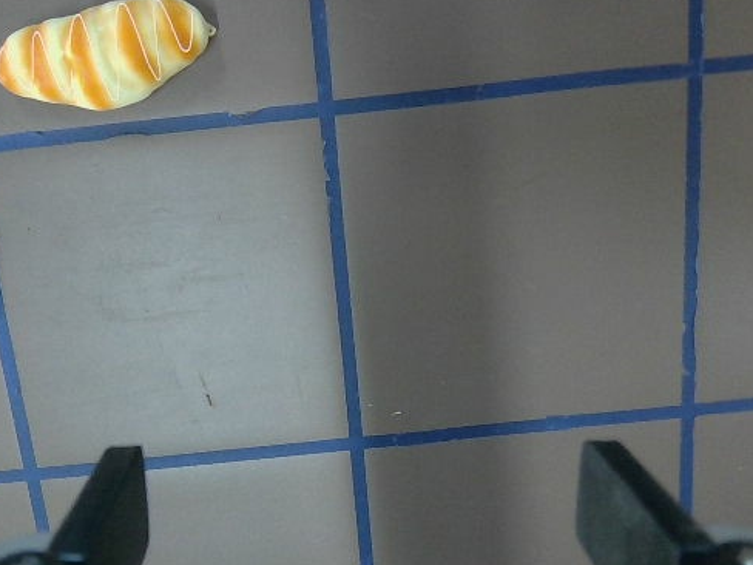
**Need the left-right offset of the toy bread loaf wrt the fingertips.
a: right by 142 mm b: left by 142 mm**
b

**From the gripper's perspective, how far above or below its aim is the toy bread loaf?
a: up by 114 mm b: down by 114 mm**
a

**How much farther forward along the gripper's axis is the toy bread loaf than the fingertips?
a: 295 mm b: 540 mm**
a

